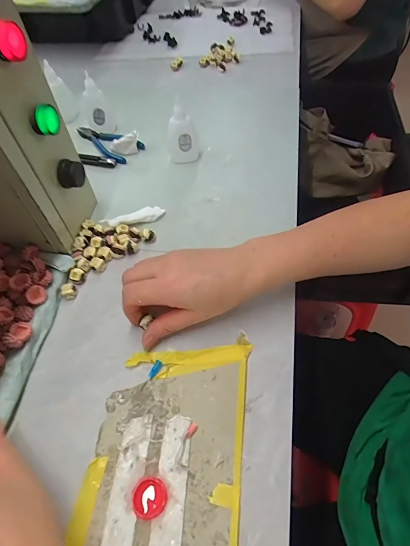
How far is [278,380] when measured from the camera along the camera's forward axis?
0.314 meters

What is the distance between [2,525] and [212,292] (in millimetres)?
215

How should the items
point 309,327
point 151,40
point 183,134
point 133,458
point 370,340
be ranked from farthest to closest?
point 309,327 > point 151,40 > point 370,340 > point 183,134 > point 133,458

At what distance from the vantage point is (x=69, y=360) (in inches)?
13.24

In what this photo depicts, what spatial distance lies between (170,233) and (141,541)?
0.315m

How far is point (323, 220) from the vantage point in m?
0.334

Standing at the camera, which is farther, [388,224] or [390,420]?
[390,420]

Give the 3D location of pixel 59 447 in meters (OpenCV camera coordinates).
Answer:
(-0.124, 0.150, 0.288)

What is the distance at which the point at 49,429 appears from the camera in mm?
299

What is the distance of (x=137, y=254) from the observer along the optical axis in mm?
414

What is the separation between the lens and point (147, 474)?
0.272m

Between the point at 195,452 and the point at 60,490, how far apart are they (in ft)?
0.361

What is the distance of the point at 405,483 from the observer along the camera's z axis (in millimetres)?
293

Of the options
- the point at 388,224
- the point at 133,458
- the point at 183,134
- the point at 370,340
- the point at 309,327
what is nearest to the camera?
the point at 133,458

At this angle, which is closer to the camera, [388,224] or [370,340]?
[388,224]

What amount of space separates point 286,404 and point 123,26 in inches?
34.85

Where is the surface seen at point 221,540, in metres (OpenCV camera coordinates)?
(0.012, 0.196, 0.247)

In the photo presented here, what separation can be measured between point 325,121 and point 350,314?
0.456 metres

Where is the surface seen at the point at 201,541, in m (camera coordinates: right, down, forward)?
(-0.003, 0.198, 0.247)

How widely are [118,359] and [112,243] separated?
0.143 metres

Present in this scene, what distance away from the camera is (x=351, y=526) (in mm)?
367

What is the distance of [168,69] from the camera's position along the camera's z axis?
68.6 centimetres

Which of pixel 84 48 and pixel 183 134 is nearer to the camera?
pixel 183 134
